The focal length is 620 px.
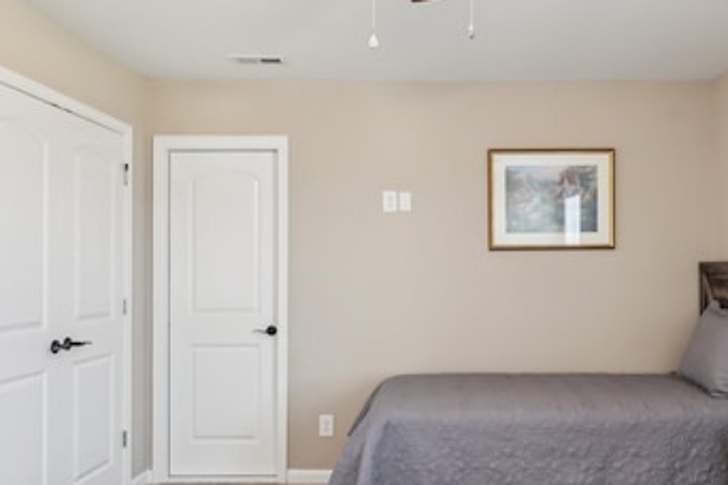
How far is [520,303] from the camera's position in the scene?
12.2 feet

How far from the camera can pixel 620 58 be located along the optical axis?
3.28m

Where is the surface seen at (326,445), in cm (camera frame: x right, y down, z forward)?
(-21, 123, 379)

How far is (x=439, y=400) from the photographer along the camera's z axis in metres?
2.97

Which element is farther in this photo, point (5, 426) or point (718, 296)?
point (718, 296)

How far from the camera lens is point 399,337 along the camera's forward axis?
3.77 meters

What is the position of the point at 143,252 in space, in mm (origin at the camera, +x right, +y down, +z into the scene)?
(-1293, 58, 3791)

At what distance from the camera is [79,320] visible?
3.14 meters

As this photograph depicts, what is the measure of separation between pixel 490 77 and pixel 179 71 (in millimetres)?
1814

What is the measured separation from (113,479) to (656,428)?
2.79m

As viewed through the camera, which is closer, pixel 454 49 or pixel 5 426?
pixel 5 426

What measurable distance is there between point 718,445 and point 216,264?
9.32ft

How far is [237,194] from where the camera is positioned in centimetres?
387

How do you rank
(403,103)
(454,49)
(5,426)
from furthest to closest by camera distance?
1. (403,103)
2. (454,49)
3. (5,426)

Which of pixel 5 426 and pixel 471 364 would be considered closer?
pixel 5 426

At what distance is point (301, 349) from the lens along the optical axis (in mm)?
3798

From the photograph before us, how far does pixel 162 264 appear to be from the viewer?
3851mm

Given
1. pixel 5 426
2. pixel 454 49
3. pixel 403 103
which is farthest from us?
pixel 403 103

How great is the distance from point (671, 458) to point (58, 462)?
2.79 meters

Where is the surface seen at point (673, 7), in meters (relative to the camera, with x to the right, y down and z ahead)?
(1.34, -1.01, 2.60)

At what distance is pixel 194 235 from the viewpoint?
387 cm

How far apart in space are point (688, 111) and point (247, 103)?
269 centimetres

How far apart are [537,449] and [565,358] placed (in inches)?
42.1
